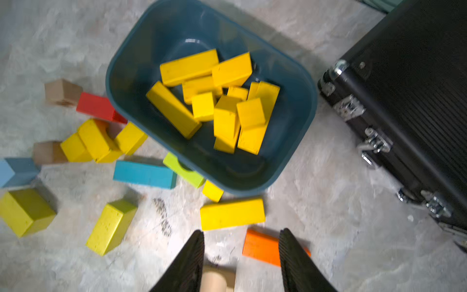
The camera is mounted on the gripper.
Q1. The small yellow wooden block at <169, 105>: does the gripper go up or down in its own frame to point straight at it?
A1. up

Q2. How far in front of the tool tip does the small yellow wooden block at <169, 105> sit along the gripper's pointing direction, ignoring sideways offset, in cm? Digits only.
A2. 18.0

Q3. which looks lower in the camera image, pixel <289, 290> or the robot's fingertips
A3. pixel <289, 290>

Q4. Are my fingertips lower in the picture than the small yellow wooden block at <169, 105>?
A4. yes

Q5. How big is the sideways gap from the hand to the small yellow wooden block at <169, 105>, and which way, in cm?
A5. left 10.1

